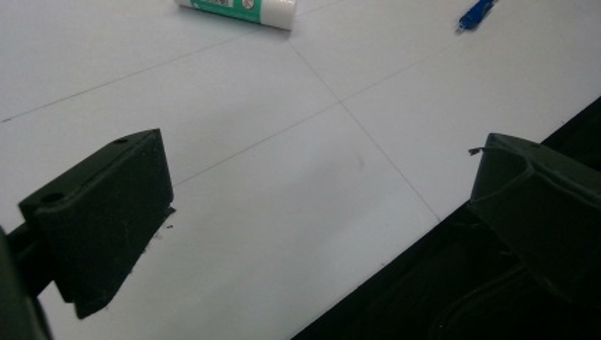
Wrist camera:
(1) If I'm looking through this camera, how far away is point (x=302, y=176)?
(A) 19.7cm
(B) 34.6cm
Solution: A
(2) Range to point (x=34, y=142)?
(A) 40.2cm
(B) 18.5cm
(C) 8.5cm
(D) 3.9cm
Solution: B
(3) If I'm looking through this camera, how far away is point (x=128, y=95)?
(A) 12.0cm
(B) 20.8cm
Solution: B
